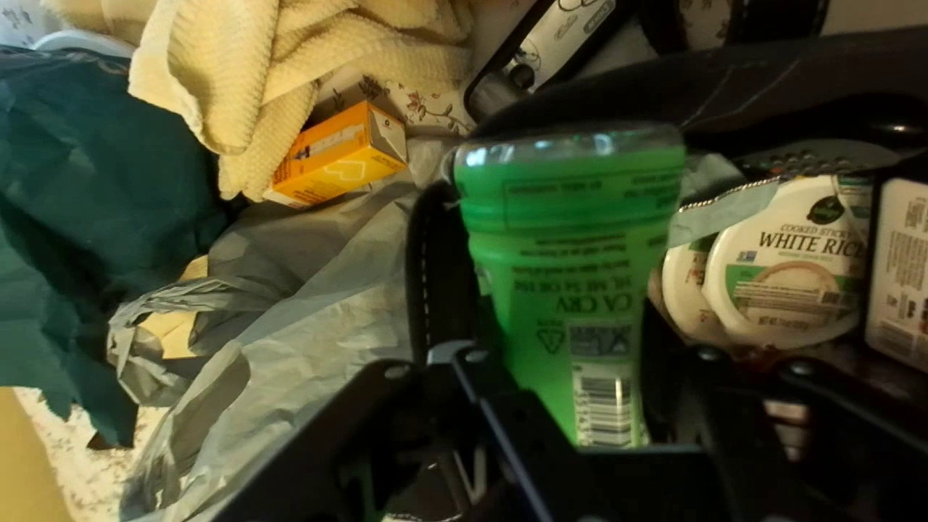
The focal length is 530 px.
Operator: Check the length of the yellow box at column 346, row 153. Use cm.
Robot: I make the yellow box at column 346, row 153 about 12.4 centimetres.
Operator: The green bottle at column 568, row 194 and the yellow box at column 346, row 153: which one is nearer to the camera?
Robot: The green bottle sits closer.
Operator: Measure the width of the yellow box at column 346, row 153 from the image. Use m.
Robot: roughly 0.060 metres
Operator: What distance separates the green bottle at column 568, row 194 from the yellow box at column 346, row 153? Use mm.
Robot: approx 324 millimetres
